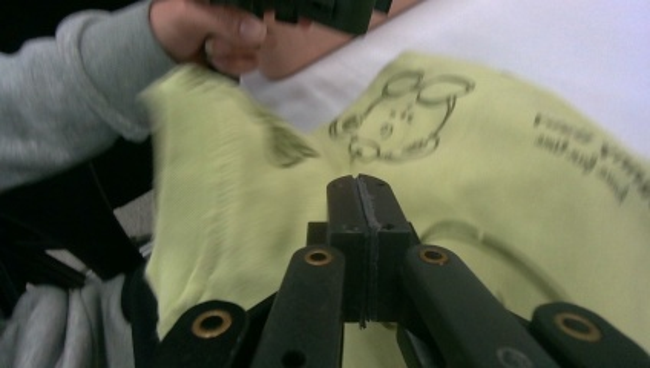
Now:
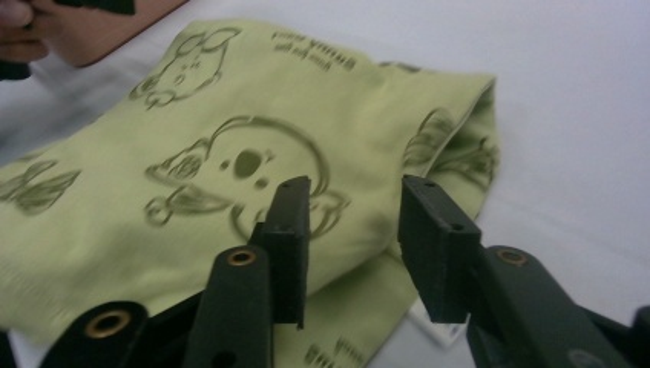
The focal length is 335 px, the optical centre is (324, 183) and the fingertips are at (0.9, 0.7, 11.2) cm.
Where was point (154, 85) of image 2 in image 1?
[356, 127]
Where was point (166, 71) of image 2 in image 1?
[371, 112]
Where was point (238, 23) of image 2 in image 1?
[473, 73]
